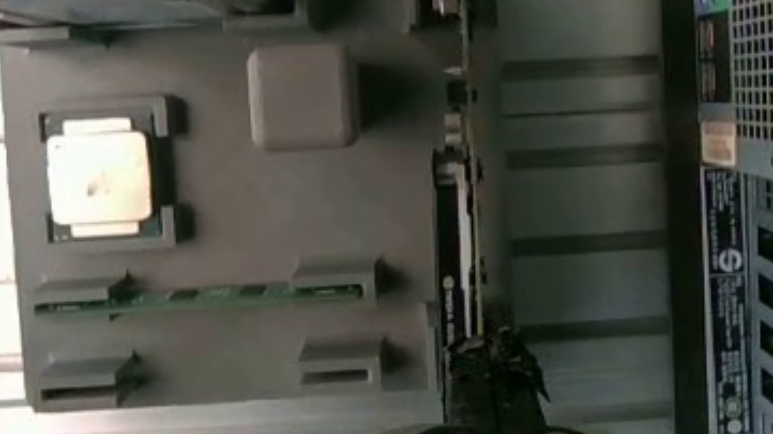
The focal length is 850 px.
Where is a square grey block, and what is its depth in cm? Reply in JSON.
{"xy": [302, 84], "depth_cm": 23.0}
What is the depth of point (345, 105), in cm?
23.1
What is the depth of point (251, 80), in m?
0.231
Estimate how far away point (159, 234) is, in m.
0.354
